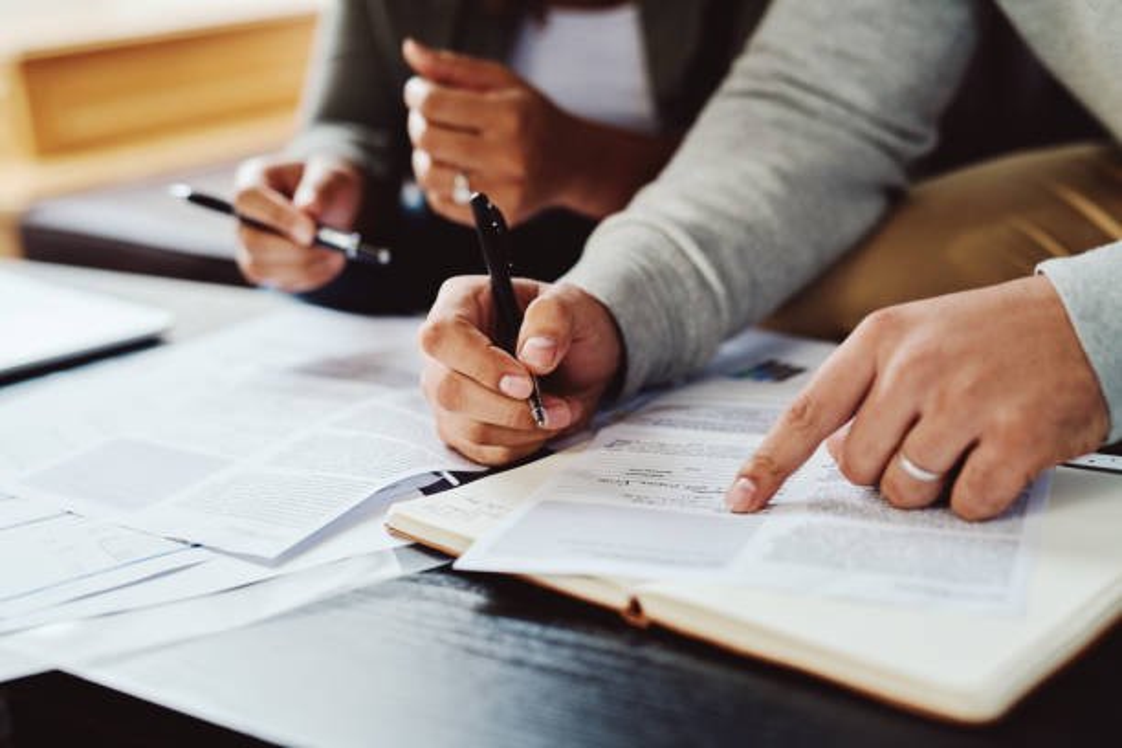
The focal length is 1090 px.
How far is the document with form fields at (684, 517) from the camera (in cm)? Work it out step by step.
Edges: (466, 551), (1023, 595)
Physical size ≈ 26.4 cm
Apparent size = √((1023 - 466)² + (595 - 551)²) = 559 px
Depth = focal length × physical size / apparent size = 1090 × 26.4 / 559 = 51.5 cm
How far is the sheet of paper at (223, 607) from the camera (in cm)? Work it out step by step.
Edges: (19, 657), (443, 562)
Physical size ≈ 20.9 cm
Apparent size = √((443 - 19)² + (657 - 562)²) = 435 px
Depth = focal length × physical size / apparent size = 1090 × 20.9 / 435 = 52.4 cm
